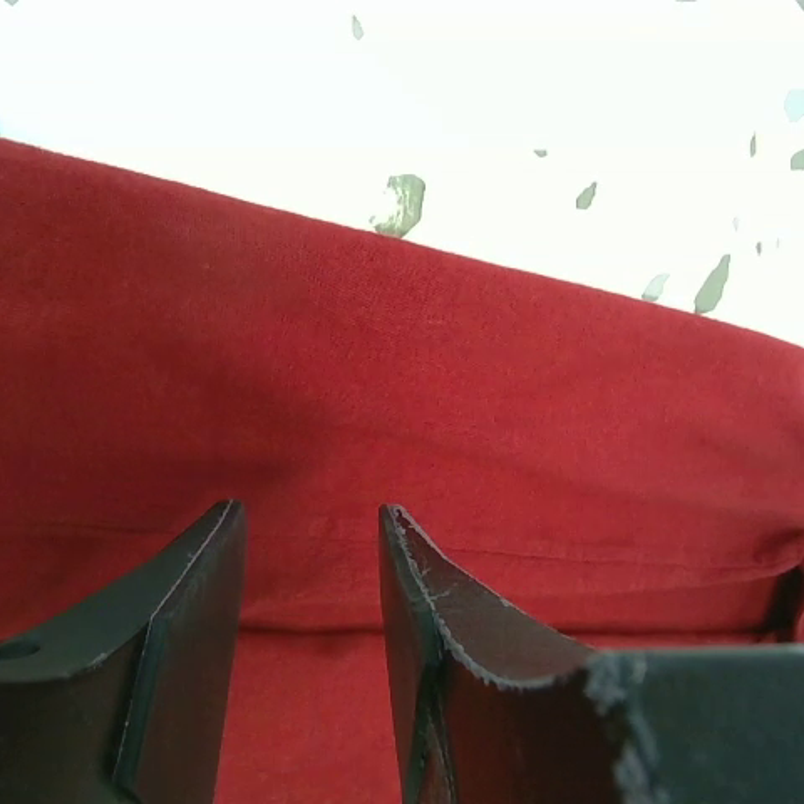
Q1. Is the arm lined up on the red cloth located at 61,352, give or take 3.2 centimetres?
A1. nope

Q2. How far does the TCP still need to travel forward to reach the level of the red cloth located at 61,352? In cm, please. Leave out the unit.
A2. 1.6

